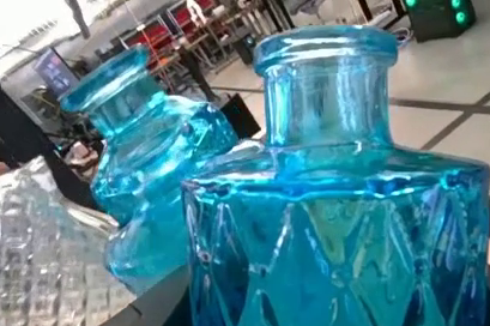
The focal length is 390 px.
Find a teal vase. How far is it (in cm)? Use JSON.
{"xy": [339, 249], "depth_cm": 6.6}
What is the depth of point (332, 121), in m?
0.078
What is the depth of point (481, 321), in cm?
7.5
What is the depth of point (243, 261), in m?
0.069
